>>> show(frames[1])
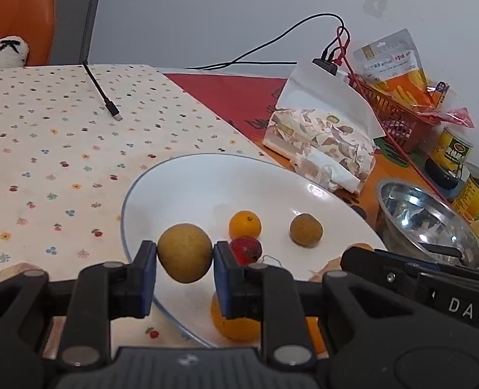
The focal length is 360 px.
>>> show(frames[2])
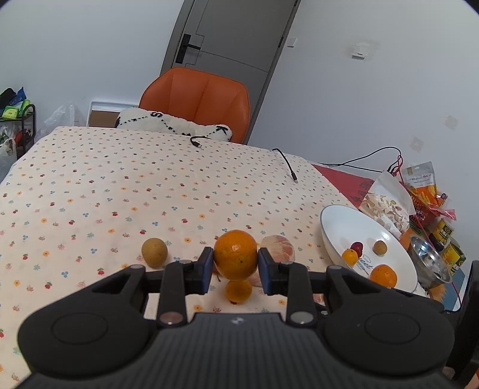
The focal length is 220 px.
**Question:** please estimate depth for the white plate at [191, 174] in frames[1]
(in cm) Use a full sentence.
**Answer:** The distance from the camera to the white plate at [191, 174] in frames[1] is 28.8cm.

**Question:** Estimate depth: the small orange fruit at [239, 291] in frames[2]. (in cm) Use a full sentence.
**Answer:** Relative to the camera, the small orange fruit at [239, 291] in frames[2] sits at a depth of 19.3cm.

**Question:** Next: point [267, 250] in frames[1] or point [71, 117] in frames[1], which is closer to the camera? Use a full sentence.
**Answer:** Of point [267, 250] in frames[1] and point [71, 117] in frames[1], the one in front from the camera's view is point [267, 250] in frames[1].

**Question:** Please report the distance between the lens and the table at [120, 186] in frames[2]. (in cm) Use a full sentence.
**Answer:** Relative to the camera, the table at [120, 186] in frames[2] sits at a depth of 28.8cm.

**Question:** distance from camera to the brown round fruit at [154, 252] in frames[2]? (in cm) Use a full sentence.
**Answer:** Along the camera's viewing axis, the brown round fruit at [154, 252] in frames[2] is 19.2cm out.

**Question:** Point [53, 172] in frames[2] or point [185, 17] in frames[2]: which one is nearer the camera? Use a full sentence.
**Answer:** Between point [185, 17] in frames[2] and point [53, 172] in frames[2], the nearer to the camera turns out to be point [53, 172] in frames[2].

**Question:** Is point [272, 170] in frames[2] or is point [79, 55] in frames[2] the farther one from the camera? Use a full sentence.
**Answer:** Of point [272, 170] in frames[2] and point [79, 55] in frames[2], the more distant from the viewpoint is point [79, 55] in frames[2].

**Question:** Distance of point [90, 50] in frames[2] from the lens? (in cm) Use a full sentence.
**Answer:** Point [90, 50] in frames[2] is at a depth of 104.3cm.

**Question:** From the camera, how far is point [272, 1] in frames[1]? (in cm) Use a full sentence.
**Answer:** From the lens, point [272, 1] in frames[1] is about 92.3cm away.

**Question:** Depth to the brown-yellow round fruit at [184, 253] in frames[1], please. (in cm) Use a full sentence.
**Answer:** The estimated depth of the brown-yellow round fruit at [184, 253] in frames[1] from the camera is 14.7cm.

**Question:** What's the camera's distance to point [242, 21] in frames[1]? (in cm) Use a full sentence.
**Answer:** The picture puts point [242, 21] in frames[1] at a depth of 101.1cm.

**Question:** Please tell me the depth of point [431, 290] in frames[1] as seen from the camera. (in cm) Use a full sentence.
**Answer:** Looking through the camera, point [431, 290] in frames[1] is about 13.2cm away.

